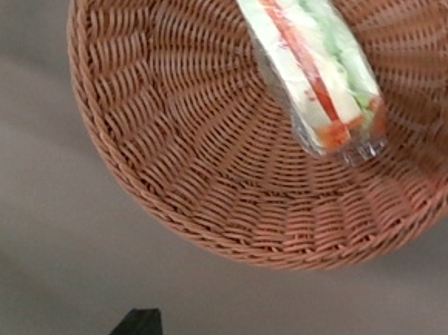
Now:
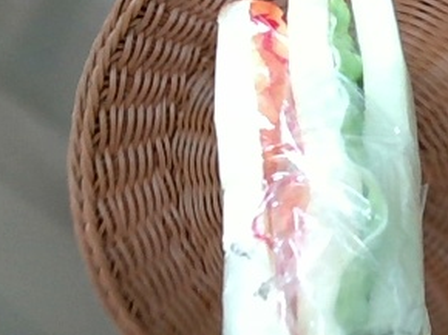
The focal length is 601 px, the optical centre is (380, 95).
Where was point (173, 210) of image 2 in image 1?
[162, 115]
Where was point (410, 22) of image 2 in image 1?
out of view
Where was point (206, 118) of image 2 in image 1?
[172, 37]
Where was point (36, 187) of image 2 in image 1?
[45, 124]
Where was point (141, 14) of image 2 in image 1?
out of view
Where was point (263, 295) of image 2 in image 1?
moved
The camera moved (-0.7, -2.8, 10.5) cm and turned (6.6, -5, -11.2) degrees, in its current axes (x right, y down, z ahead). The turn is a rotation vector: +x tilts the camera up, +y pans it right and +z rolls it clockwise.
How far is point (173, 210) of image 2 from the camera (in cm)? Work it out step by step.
Match in image 1: (162, 115)
Lens distortion: small
With the camera's turn undone = (162, 115) rotated by (-6.6, 5, 11.2) degrees = (212, 146)
Shift in y = 146 − 210 = -64 px
Pixels from centre = 146 − 95 = 51 px
Depth = (focal length × move down − pixels from centre × move ahead) / shift = (601 × (-2.8) − 51 × 10.5) / (-64) = (-1682.8 − 535.5) / (-64) = -2218.3 / (-64) = 34.7 cm
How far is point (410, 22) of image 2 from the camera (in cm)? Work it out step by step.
Match in image 1: out of view, so can't triangulate
Depth by eye ≈ 32.0 cm
